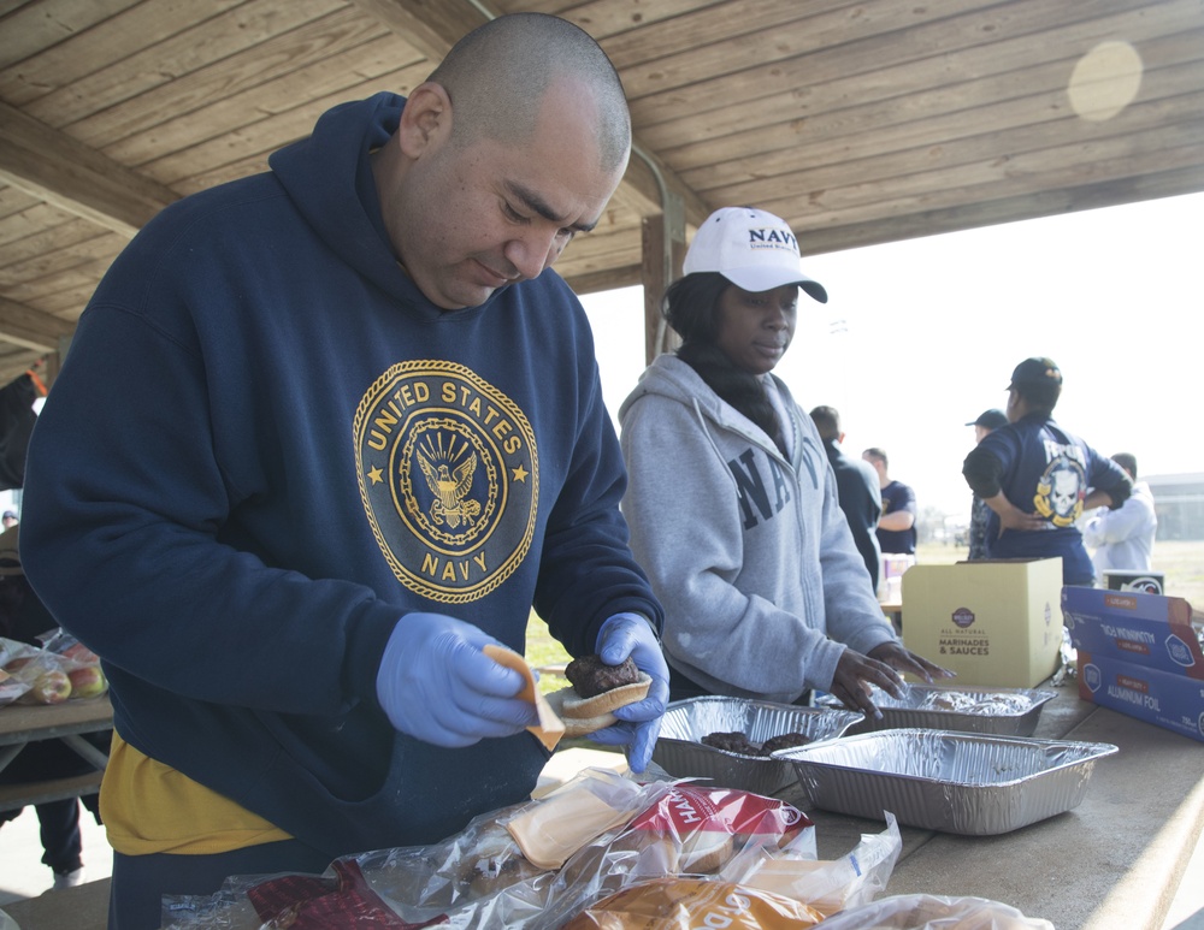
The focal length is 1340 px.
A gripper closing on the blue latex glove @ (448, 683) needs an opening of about 0.1 metres.
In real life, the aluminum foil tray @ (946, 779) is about 0.3 metres long.
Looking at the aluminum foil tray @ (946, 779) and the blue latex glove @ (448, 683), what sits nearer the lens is the blue latex glove.
